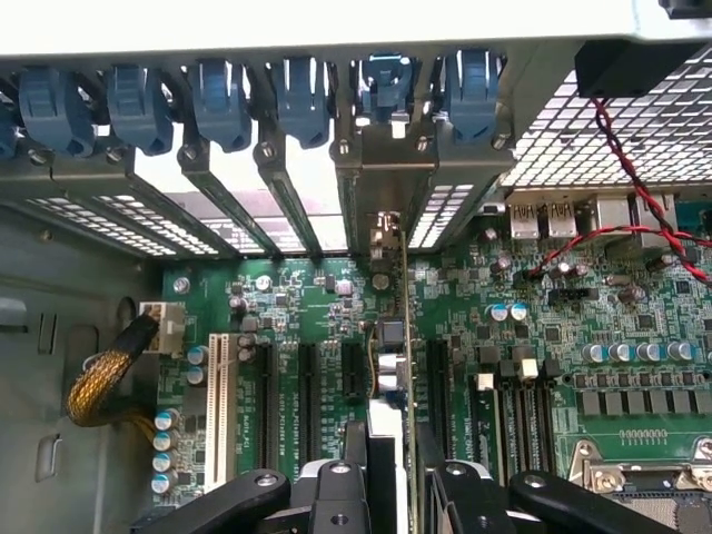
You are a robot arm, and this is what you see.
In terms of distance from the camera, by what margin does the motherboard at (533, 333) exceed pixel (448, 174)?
9.3 centimeters
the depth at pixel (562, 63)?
10.3 centimeters
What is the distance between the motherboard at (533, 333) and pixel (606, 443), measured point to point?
6.0 centimeters
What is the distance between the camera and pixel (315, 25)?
7.6 centimeters
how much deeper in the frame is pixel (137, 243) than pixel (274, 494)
9.8 centimeters
